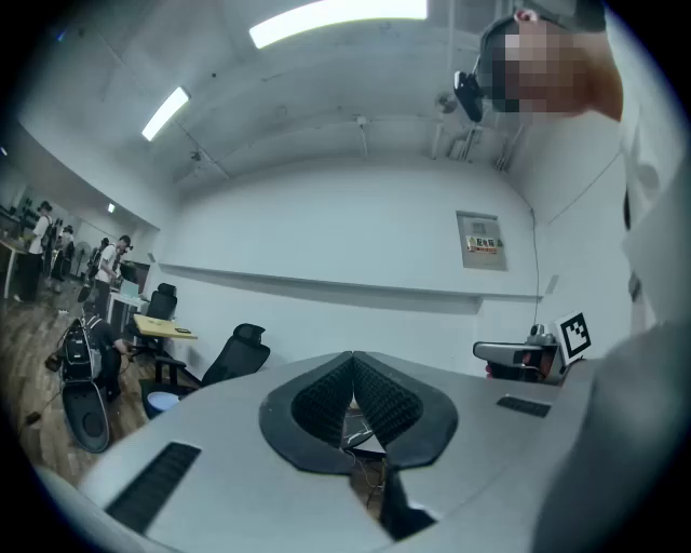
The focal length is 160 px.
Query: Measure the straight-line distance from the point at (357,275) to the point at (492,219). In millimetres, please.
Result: roughly 1351 mm
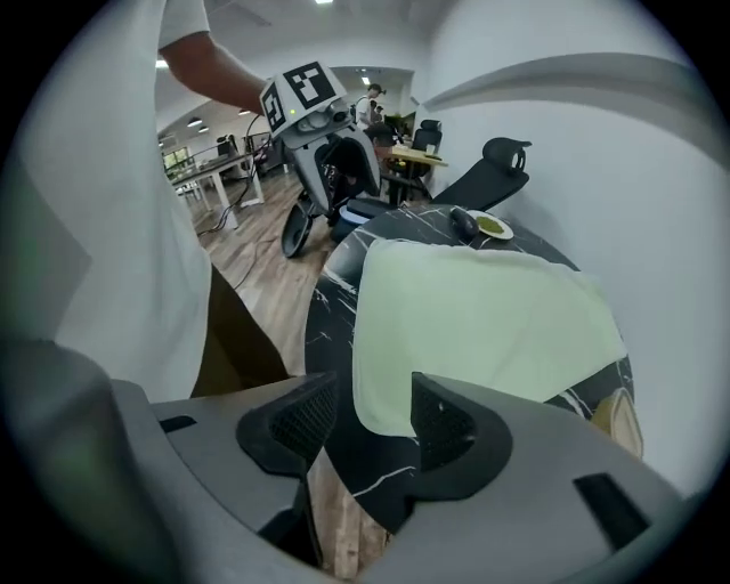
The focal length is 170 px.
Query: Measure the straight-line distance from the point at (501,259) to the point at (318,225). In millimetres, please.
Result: roughly 1796 mm
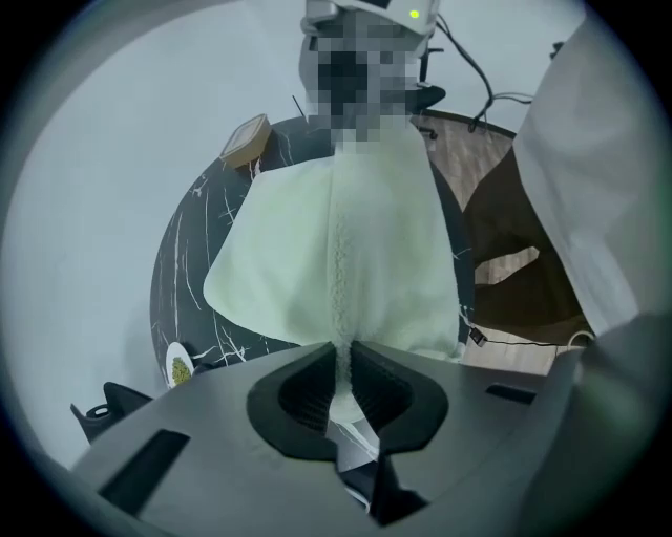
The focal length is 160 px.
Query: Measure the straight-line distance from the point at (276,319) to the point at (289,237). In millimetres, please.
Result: roughly 107 mm
